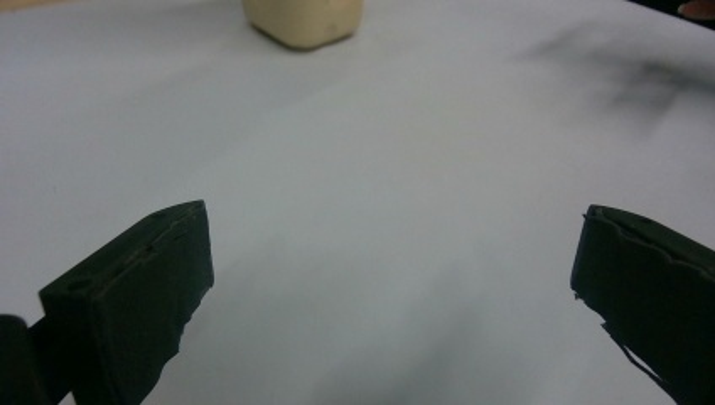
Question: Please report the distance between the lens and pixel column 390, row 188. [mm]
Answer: I'd say 209 mm.

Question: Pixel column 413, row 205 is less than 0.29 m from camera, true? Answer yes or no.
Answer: Yes

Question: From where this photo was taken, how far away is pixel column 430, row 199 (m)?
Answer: It's 0.207 m away.

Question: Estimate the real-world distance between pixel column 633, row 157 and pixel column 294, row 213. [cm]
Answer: They're about 24.0 cm apart.

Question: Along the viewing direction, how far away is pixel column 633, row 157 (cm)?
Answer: Looks like 25.7 cm.

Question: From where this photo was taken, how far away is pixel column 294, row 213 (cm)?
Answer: Around 18.9 cm.

